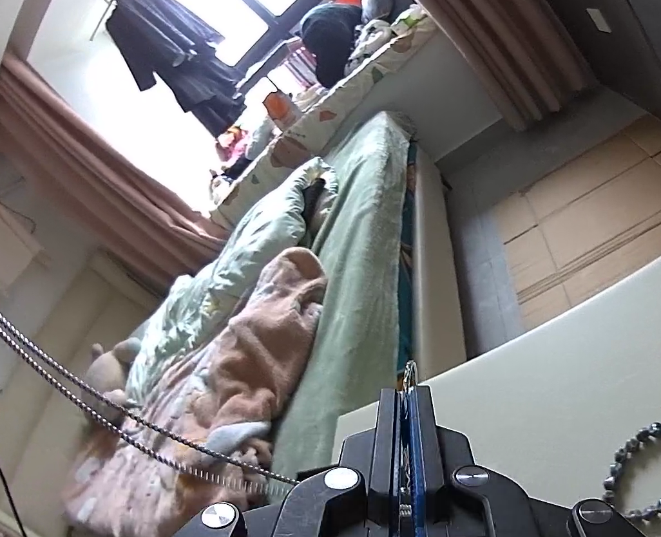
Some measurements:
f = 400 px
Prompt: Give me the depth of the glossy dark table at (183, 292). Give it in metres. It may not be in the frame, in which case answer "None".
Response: None

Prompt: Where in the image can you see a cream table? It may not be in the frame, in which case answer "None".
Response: (619, 358)

